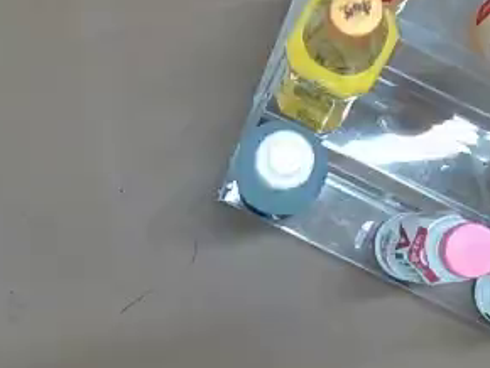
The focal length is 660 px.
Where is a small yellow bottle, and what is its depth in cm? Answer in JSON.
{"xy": [345, 36], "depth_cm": 35.2}
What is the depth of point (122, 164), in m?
0.665
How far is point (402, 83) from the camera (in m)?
0.572
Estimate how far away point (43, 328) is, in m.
0.675
